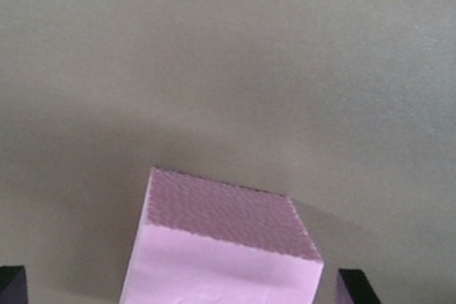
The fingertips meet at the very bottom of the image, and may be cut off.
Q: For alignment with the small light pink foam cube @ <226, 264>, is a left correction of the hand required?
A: no
